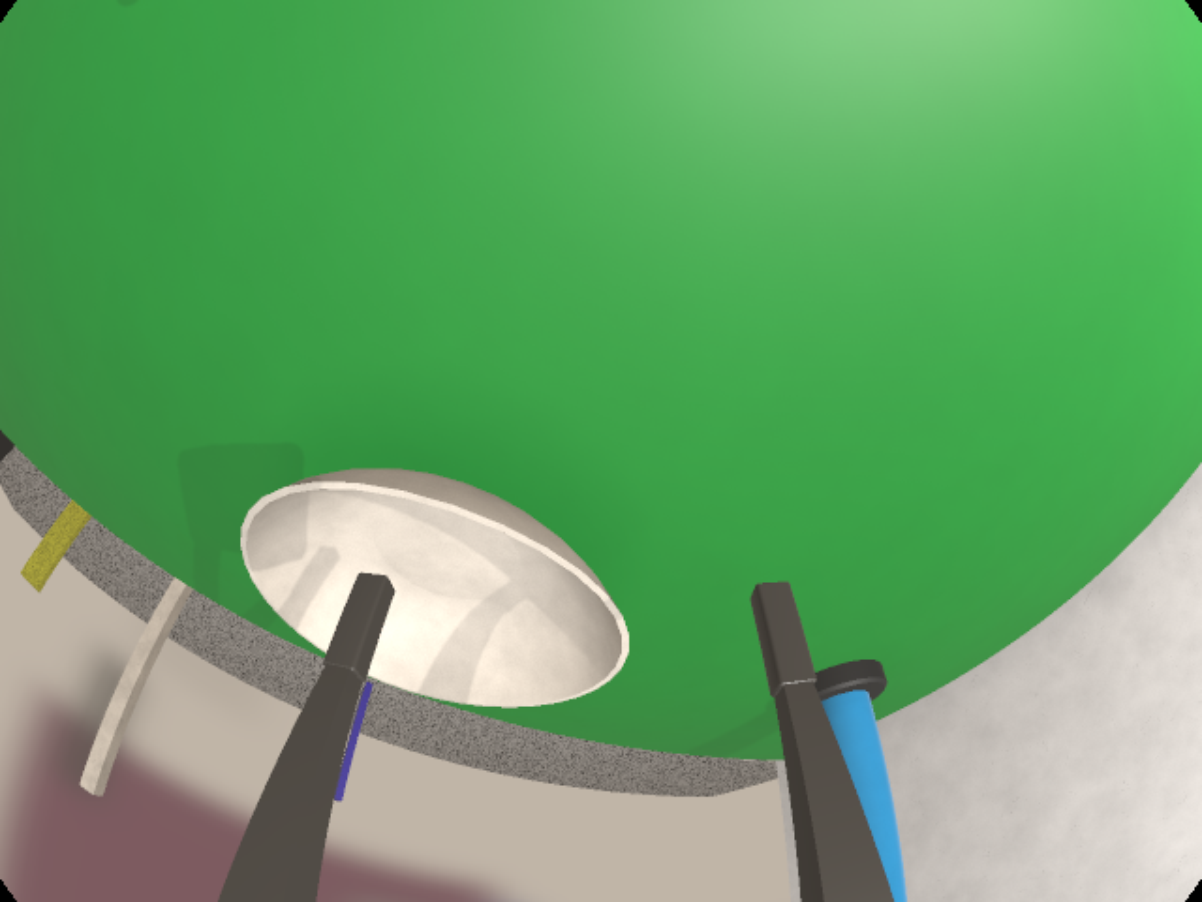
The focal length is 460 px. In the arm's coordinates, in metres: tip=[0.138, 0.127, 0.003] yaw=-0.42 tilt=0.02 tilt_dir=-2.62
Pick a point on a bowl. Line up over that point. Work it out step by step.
Bowl: at (447, 583)
Where the gripper would land: (582, 428)
Error right in the picture ≈ -0.075 m
Error up in the picture ≈ -0.099 m
Picture right, in the arm's axes = (cos(yaw), sin(yaw)) = (cos(-0.42), sin(-0.42)) = (0.913, -0.408)
Picture up, in the arm's axes = (-sin(yaw), cos(yaw)) = (0.408, 0.913)
Move = error right · picture right + error up · picture up = -0.075 · (0.913, -0.408) + (-0.099) · (0.408, 0.913) = (-0.109, -0.060) m
Goal = tip + move = (0.138, 0.127) + (-0.109, -0.060) = (0.029, 0.067) m
Distance to move = √((-0.109)² + (-0.060)²) = 0.124 m
Already lined up (within 0.02 m)? 0.124 ≥ 0.02, so no
